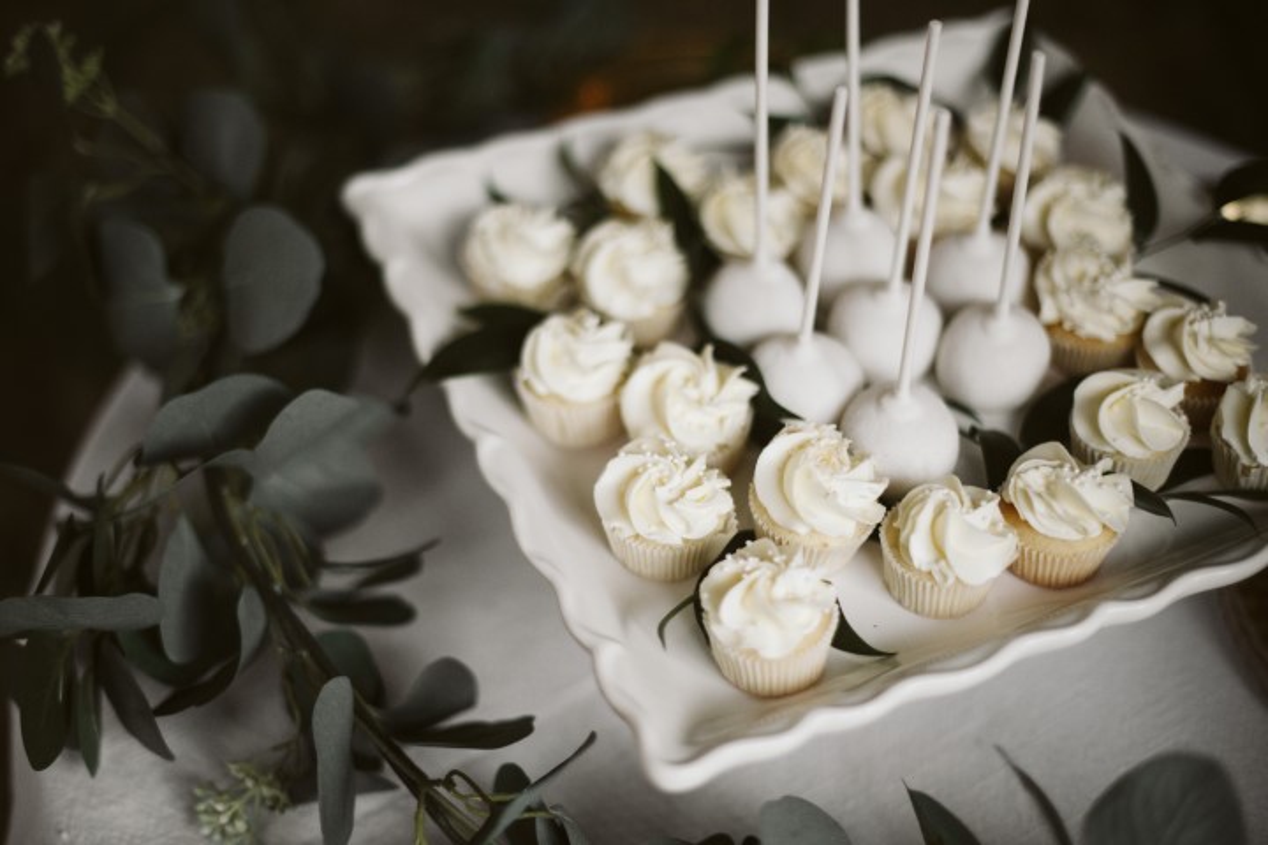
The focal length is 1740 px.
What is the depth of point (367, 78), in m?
0.78
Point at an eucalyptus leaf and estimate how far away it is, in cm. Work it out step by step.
Pixel: (317, 460)
Edges: (279, 511), (367, 398)
Size in pixels = sqrt((367 - 279)**2 + (511 - 398)**2) = 143 px
True size ~ 5.1 cm
Depth = focal length * true size / size in pixels = 1740 * 5.1 / 143 = 62.1 cm
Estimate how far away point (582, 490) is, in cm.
61.8
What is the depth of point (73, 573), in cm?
60.2
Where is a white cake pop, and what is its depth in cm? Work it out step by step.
Pixel: (904, 405)
Edges: (897, 493), (939, 110)
Size in pixels = sqrt((939 - 897)**2 + (493 - 110)**2) = 385 px
True size ~ 12.8 cm
Depth = focal length * true size / size in pixels = 1740 * 12.8 / 385 = 57.8 cm
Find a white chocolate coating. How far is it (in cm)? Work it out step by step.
Pixel: (992, 358)
Edges: (937, 374), (1048, 340)
Size in pixels = sqrt((1048 - 937)**2 + (374 - 340)**2) = 116 px
True size ~ 4.0 cm
Depth = focal length * true size / size in pixels = 1740 * 4.0 / 116 = 60.0 cm
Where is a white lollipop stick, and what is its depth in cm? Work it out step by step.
Pixel: (923, 247)
Edges: (902, 398), (944, 110)
Size in pixels = sqrt((944 - 902)**2 + (398 - 110)**2) = 291 px
True size ~ 8.8 cm
Depth = focal length * true size / size in pixels = 1740 * 8.8 / 291 = 52.6 cm
